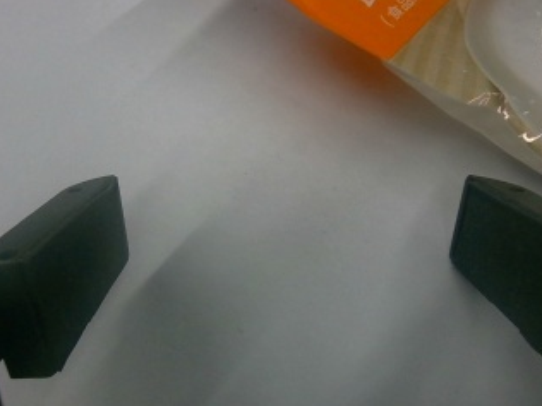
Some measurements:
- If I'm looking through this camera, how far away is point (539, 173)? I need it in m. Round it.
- 0.11 m.
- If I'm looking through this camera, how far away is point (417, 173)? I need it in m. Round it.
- 0.11 m.
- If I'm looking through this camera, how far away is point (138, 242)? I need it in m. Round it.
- 0.11 m.
